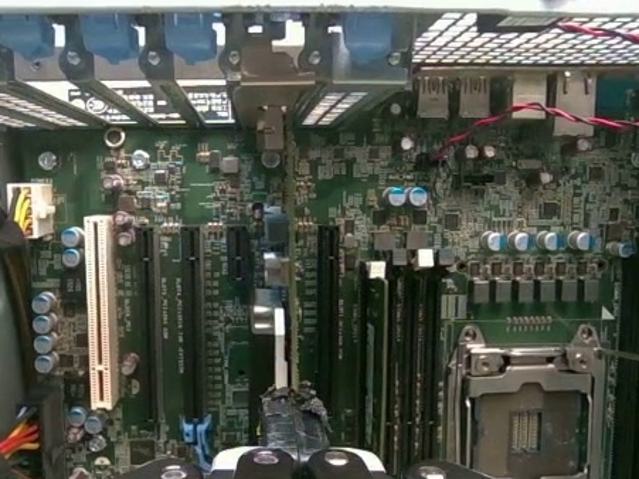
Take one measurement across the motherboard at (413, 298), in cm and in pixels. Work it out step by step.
Actual size ≈ 27.4 cm
Endpoints: (33, 279), (620, 309)
Size in pixels = √((620 - 33)² + (309 - 279)²) = 588 px
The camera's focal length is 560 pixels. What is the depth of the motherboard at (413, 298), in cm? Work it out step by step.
Distance = focal length · actual size / size in pixels = 560 · 27.4 / 588 = 26.1 cm
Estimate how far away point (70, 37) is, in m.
0.14
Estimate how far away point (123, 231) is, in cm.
24.9
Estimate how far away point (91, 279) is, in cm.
24.2
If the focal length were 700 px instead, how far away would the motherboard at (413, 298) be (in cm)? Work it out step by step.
Distance = focal length · actual size / size in pixels = 700 · 27.4 / 588 = 32.6 cm
